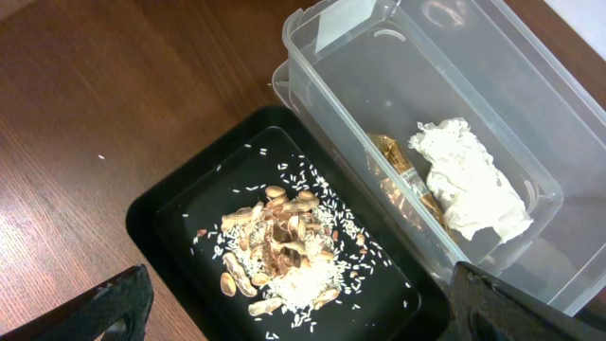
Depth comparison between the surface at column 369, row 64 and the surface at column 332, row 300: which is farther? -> the surface at column 369, row 64
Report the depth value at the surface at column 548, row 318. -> 61 millimetres
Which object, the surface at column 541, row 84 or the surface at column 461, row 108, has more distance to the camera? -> the surface at column 461, row 108
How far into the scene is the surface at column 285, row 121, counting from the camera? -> 327 millimetres
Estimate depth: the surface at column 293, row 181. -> 327 millimetres
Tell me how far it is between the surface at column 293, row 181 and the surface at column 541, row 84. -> 261 millimetres
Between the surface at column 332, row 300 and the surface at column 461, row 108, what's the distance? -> 264 millimetres
